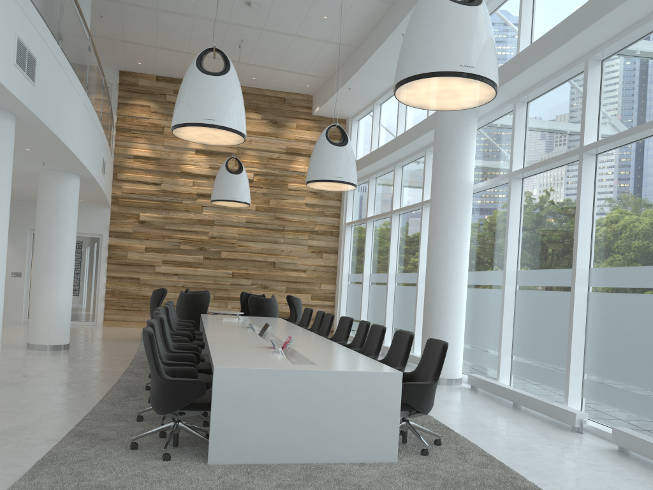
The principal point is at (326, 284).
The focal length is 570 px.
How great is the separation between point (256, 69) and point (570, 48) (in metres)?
9.31

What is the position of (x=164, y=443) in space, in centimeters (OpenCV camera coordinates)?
(-134, 132, 467)

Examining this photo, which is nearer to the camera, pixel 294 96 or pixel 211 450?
pixel 211 450

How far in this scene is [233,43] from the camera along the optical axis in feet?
41.6

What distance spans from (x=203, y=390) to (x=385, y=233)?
9.63 m

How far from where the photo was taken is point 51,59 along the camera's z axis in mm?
6763

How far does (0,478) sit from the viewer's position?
372 centimetres

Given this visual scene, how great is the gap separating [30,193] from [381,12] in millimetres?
8674

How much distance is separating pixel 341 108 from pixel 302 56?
85.8 inches

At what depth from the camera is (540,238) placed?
24.9 ft

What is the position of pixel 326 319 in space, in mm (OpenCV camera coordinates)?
(5, 571, 9037)

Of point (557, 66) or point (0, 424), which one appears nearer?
point (0, 424)

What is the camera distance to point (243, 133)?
21.8 feet

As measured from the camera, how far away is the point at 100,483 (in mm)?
3688

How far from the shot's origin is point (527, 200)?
7.95 m

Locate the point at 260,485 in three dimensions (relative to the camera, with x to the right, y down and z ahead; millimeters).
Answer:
(-450, 1370, 3856)

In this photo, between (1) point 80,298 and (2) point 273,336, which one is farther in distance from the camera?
(1) point 80,298

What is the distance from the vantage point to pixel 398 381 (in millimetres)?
4556

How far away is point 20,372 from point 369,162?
8.63 metres

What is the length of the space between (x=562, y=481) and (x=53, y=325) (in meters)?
8.45

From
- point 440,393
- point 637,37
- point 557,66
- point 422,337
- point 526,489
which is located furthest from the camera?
point 422,337

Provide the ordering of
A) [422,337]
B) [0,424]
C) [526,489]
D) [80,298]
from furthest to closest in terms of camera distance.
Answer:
[80,298] > [422,337] > [0,424] > [526,489]

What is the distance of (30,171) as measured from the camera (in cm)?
998
